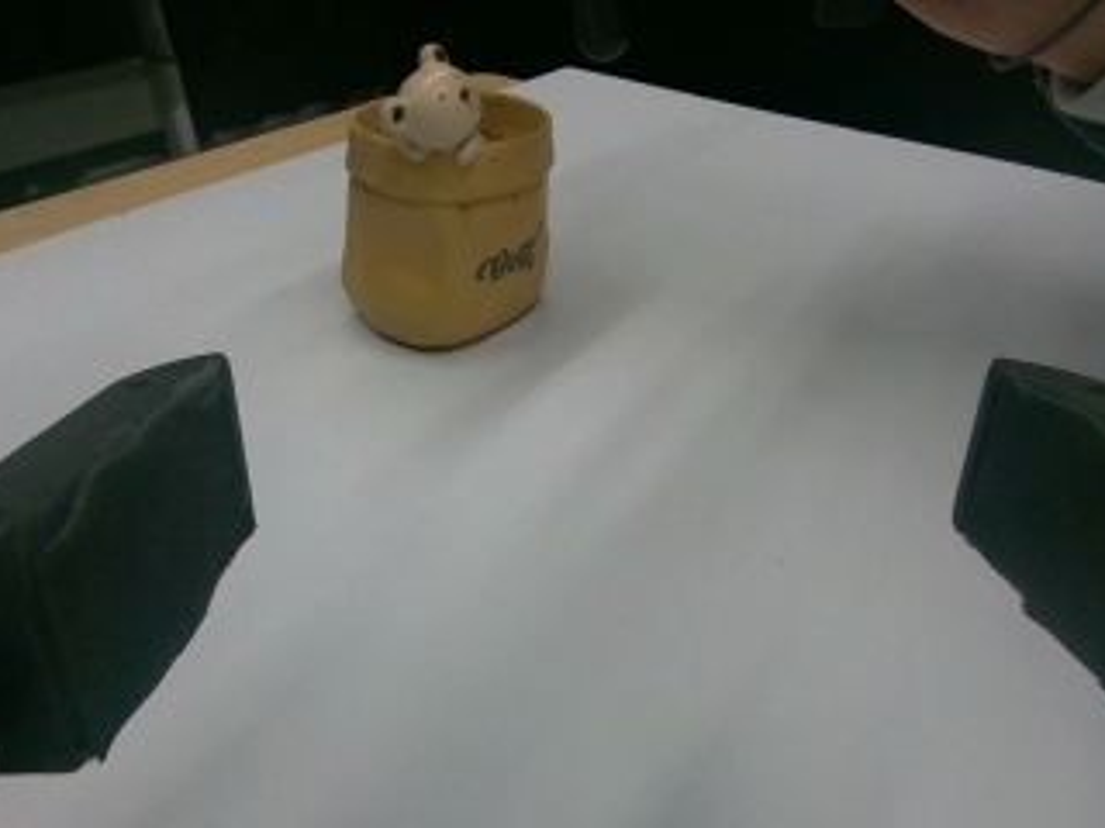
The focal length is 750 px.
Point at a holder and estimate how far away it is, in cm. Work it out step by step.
Location: (447, 225)
Endpoints: (442, 347), (452, 65)
Span in the image = sqrt((452 - 442)**2 + (347 - 65)**2) = 282 px
Physical span ~ 10.0 cm
Depth = focal length * physical span / span in the image = 750 * 10.0 / 282 = 26.6 cm
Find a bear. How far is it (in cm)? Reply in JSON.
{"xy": [433, 105], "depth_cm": 23.2}
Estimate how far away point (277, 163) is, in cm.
44.8
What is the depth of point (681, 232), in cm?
39.4
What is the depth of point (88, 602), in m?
0.058
